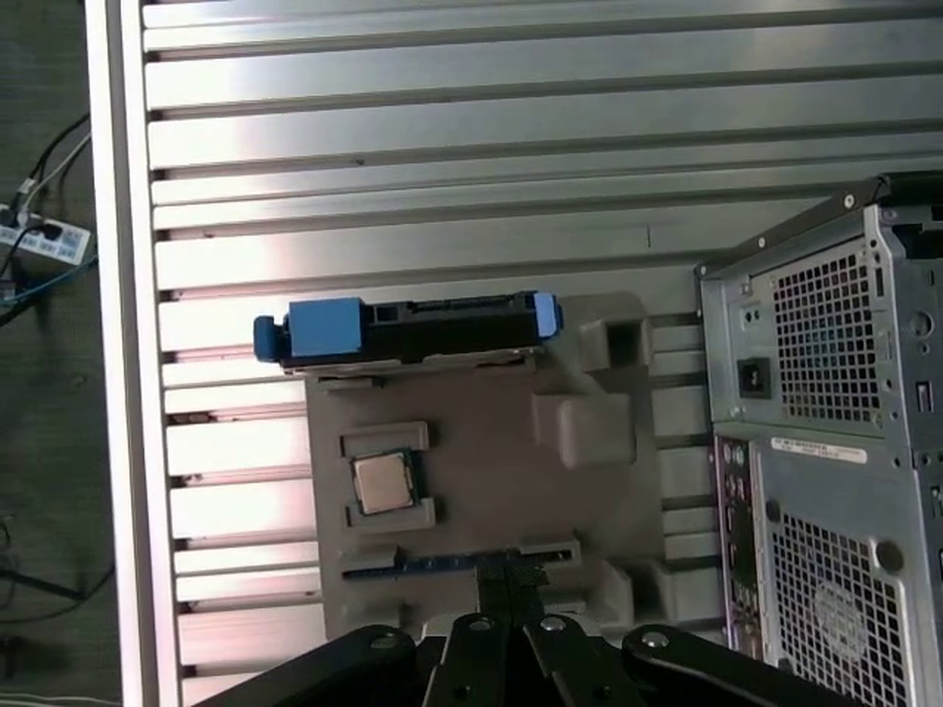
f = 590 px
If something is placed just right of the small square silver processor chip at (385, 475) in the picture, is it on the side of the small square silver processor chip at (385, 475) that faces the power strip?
No.
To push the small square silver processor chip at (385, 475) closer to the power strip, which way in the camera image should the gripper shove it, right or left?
Left.
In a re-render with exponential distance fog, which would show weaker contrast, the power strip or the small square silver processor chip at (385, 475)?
The power strip.
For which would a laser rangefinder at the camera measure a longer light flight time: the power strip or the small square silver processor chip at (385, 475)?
The power strip.
